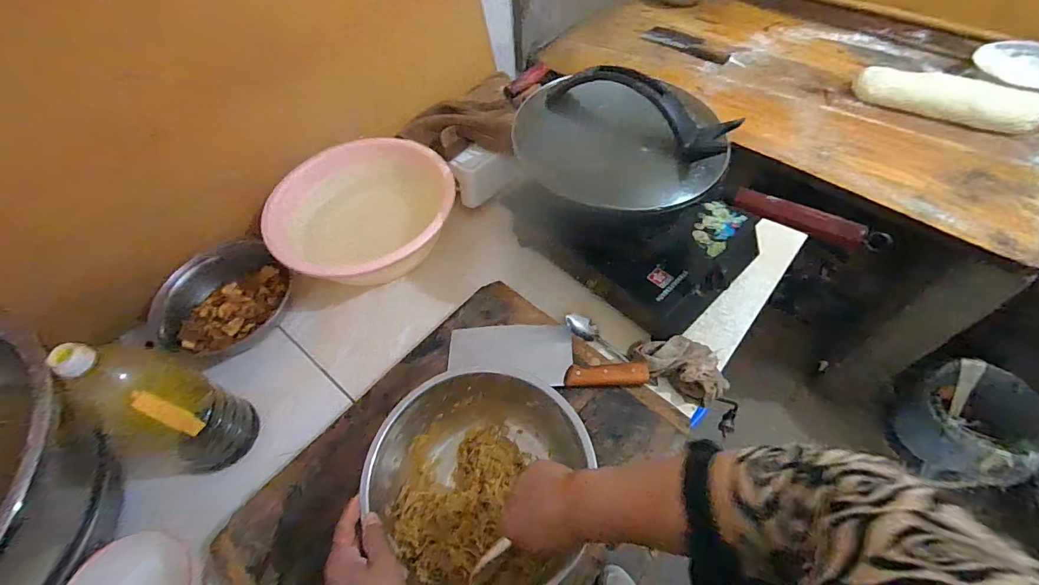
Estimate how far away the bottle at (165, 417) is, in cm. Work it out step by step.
Edge pixels: (52, 347), (235, 463)
Actual size ~ 27.2 cm
Size in pixels = sqrt((235 - 52)**2 + (463 - 347)**2) = 217 px
Focal length ~ 440 px
Depth = focal length * actual size / size in pixels = 440 * 27.2 / 217 = 55.2 cm
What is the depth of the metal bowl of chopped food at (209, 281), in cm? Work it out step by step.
Edge pixels: (146, 323), (280, 264)
Actual size ~ 25.9 cm
Size in pixels = sqrt((280 - 146)**2 + (323 - 264)**2) = 146 px
Depth = focal length * actual size / size in pixels = 440 * 25.9 / 146 = 78.1 cm
